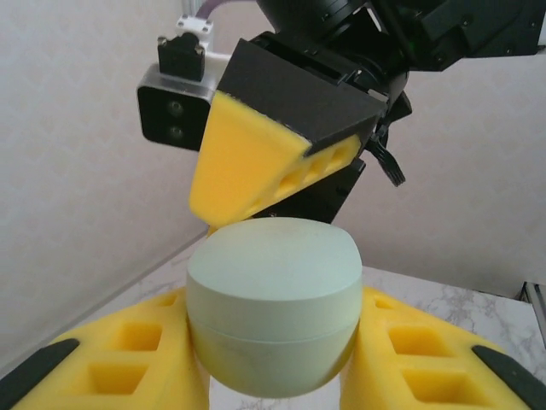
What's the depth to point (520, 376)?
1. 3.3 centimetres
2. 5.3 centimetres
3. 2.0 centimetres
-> 2
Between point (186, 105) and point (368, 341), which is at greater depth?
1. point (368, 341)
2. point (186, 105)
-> 2
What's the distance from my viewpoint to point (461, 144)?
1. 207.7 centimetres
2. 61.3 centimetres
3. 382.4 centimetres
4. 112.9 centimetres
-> 2
